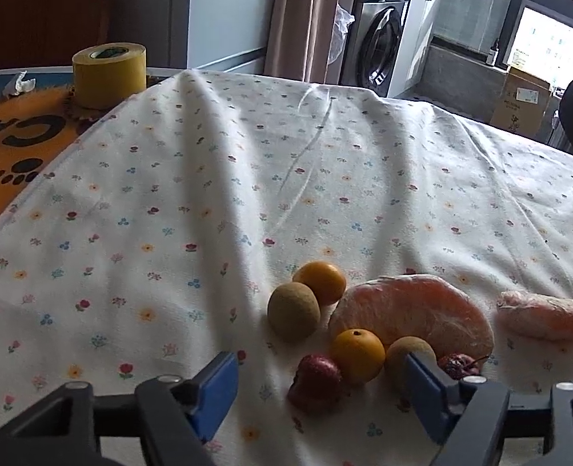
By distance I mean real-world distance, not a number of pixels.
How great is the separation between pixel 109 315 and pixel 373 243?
0.550 feet

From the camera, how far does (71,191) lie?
0.272 m

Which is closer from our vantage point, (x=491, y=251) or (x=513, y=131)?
(x=491, y=251)

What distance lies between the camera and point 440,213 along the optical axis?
30.9 centimetres

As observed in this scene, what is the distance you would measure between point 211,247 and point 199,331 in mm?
60

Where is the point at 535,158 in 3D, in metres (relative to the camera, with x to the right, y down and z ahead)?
(0.288, -0.092, 0.432)

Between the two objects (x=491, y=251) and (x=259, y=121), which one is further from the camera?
(x=259, y=121)

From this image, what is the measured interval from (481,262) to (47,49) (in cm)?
97.8

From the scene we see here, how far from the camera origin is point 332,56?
1.449 metres

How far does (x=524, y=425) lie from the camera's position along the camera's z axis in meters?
0.079

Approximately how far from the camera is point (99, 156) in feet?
1.005

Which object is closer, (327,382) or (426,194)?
(327,382)

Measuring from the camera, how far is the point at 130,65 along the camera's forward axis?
0.387 m

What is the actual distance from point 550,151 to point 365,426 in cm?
45.7

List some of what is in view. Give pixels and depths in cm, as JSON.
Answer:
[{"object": "flowered cloth", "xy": [214, 198], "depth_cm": 27.7}, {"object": "smaller peeled segment", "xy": [545, 315], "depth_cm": 21.2}]

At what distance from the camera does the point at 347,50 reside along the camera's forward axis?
5.111 feet

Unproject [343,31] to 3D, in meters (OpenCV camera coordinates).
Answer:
(0.190, -0.721, 1.391)

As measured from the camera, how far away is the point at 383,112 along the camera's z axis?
16.83 inches
